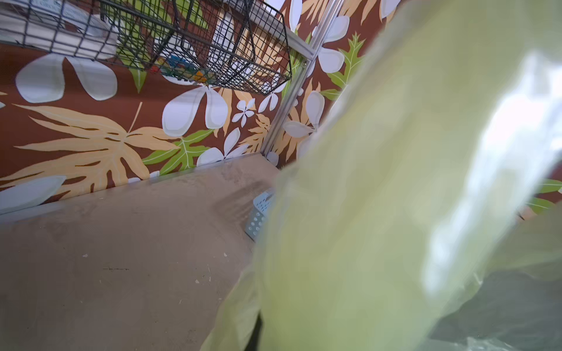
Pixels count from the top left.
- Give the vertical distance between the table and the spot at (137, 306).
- Its height is 0 mm.
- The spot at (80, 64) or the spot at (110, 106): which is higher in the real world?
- The spot at (80, 64) is higher.
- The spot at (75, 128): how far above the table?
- It's 117 mm up.
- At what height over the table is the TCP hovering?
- The drop is 271 mm.
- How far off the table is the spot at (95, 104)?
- Its height is 158 mm.
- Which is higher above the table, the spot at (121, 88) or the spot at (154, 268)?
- It's the spot at (121, 88).
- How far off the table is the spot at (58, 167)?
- Its height is 48 mm.
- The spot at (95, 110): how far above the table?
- Its height is 147 mm.
